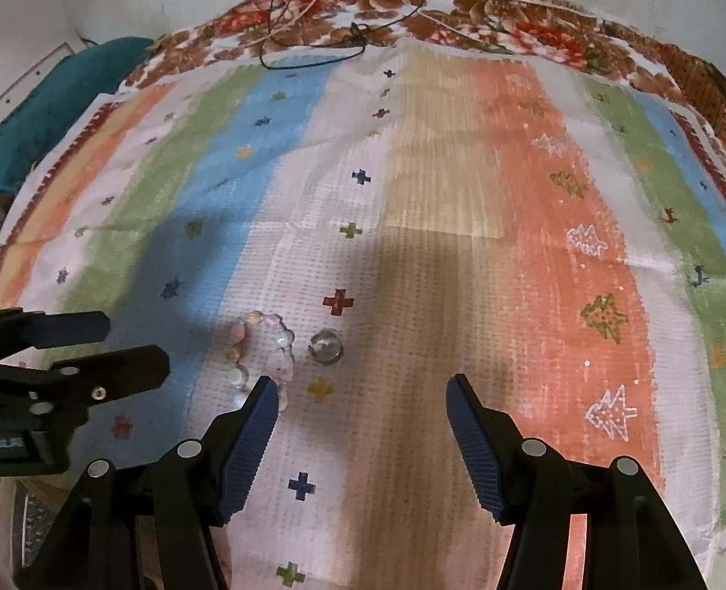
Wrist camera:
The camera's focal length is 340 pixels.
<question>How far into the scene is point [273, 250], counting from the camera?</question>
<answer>Approx. 0.245 m.</answer>
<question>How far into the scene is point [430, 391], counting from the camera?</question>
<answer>Approx. 0.183 m.</answer>
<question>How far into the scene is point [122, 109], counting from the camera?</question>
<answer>Approx. 0.492 m.</answer>
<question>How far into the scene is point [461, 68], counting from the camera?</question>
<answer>Approx. 0.391 m.</answer>
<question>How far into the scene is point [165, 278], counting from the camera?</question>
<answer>Approx. 0.248 m.</answer>
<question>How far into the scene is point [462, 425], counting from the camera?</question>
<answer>Approx. 0.093 m.</answer>
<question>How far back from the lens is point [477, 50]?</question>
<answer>Approx. 0.435 m.</answer>
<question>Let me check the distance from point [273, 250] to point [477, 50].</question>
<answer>Approx. 0.498 m.</answer>
